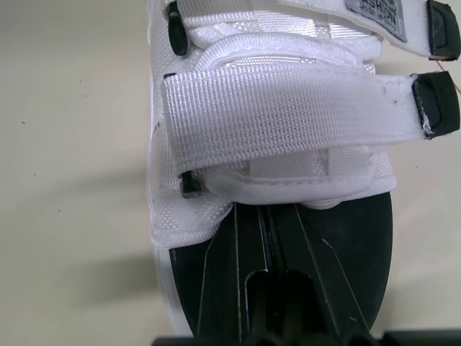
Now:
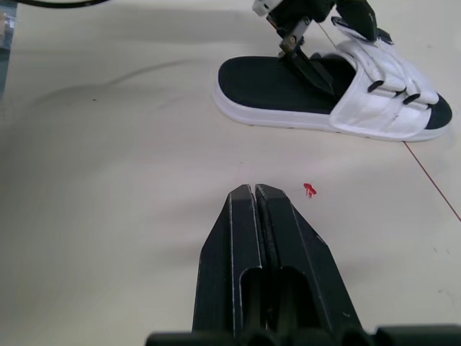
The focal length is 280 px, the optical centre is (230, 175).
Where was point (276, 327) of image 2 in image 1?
on the gripper
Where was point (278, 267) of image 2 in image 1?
on the gripper
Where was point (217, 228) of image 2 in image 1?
on the gripper
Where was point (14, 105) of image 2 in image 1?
out of view
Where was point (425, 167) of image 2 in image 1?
out of view
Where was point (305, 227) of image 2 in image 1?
on the gripper
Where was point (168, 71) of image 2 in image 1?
out of view
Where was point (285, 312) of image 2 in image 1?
on the gripper
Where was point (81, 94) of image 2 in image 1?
out of view
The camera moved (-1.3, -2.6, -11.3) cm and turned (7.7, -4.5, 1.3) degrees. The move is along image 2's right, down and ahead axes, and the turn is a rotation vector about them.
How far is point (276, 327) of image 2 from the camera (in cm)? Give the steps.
Match in image 1: it moves with the camera, so can't triangulate
Depth by eye ~ 6.3 cm
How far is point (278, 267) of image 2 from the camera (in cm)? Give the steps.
Match in image 1: it moves with the camera, so can't triangulate
Depth by eye ~ 6.1 cm
